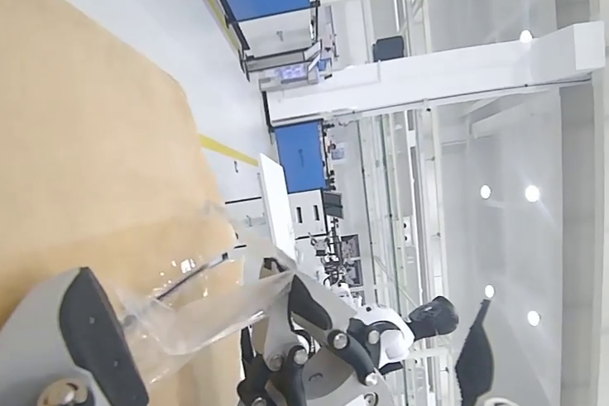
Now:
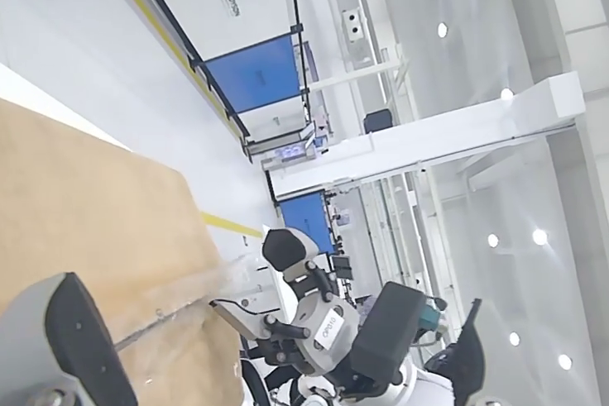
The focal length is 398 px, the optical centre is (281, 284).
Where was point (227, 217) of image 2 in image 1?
[219, 138]
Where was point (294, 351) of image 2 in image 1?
moved
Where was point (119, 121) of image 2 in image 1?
[104, 15]
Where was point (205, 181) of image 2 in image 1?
[197, 97]
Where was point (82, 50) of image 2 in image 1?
out of view
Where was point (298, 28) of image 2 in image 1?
out of view
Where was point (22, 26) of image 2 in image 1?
out of view
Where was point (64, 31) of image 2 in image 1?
out of view
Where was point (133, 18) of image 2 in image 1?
out of view
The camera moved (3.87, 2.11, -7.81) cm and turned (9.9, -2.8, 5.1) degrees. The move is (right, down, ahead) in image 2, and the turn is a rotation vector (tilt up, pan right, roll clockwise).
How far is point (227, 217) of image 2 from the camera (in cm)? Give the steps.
Match in image 1: (219, 138)
Lens distortion: small
With the camera's turn undone = (219, 138) rotated by (-9.9, 2.8, -5.1) degrees = (232, 218)
Shift in x = 232 − 227 = 5 px, too small to triangulate
Depth by eye ≈ 398.4 cm
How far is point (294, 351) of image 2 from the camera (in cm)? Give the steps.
Match in image 1: it moved, so can't triangulate
Depth by eye ≈ 35.4 cm
